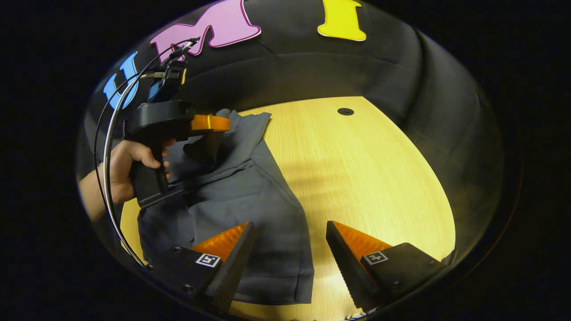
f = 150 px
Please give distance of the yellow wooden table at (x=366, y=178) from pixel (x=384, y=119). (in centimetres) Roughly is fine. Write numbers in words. twenty-seven centimetres
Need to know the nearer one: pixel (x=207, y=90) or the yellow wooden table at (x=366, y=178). the yellow wooden table at (x=366, y=178)
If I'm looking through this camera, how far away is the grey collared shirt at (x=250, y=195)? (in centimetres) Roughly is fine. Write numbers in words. twenty-five centimetres
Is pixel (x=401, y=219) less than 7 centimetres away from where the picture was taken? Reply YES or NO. NO
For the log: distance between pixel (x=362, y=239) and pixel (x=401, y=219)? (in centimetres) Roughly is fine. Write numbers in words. fifteen centimetres
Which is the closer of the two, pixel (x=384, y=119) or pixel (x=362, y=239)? pixel (x=362, y=239)
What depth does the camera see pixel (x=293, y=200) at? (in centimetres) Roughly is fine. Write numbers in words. twenty-one centimetres
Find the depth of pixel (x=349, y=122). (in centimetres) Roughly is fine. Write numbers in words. thirty-six centimetres
